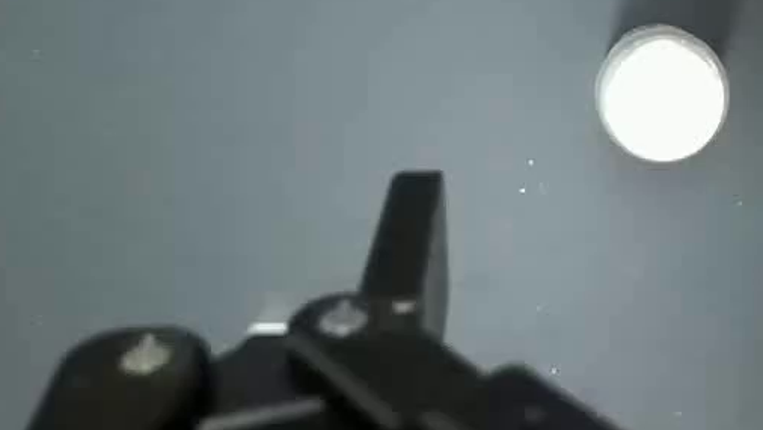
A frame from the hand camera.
(1) Before I do anything, I need to know how wide the white cap is. Tell me briefly.
Solution: Somewhere near 2 inches.
